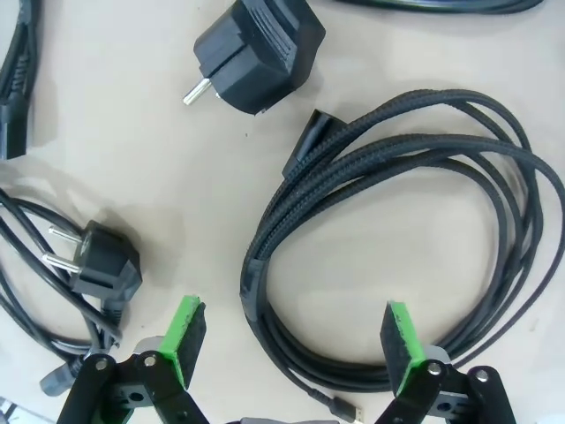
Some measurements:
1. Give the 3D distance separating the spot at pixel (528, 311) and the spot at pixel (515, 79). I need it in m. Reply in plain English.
Measured in 3D, the distance from the spot at pixel (528, 311) to the spot at pixel (515, 79) is 0.144 m.
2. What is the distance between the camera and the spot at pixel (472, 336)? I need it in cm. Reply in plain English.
From the viewpoint of this photo, the spot at pixel (472, 336) is 16.2 cm away.
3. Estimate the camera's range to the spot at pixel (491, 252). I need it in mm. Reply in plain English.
From the viewpoint of this photo, the spot at pixel (491, 252) is 145 mm away.
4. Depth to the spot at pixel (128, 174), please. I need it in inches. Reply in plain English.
The camera sees the spot at pixel (128, 174) at a depth of 5.6 in.
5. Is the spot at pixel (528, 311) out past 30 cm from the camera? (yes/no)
No.
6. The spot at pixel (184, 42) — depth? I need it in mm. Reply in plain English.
In camera coordinates, the spot at pixel (184, 42) has a depth of 115 mm.
